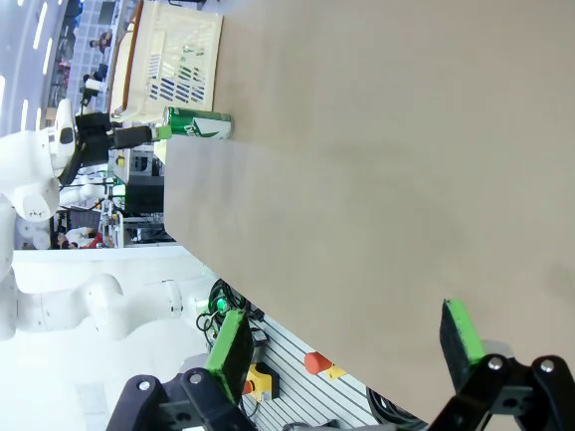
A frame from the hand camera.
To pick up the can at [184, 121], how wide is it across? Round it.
I'd estimate 4 centimeters.
